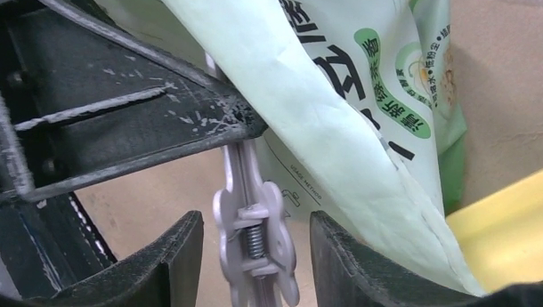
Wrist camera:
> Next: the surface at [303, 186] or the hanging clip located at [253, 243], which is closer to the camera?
the hanging clip located at [253, 243]
